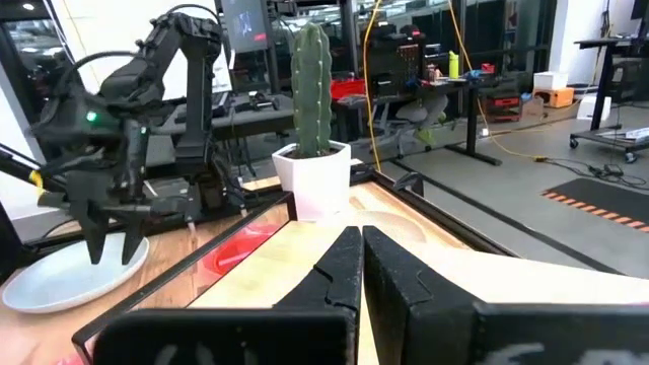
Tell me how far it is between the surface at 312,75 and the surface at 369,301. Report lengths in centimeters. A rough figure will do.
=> around 50 cm
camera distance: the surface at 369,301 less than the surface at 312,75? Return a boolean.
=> true
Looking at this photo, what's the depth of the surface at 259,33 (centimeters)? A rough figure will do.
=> around 106 cm
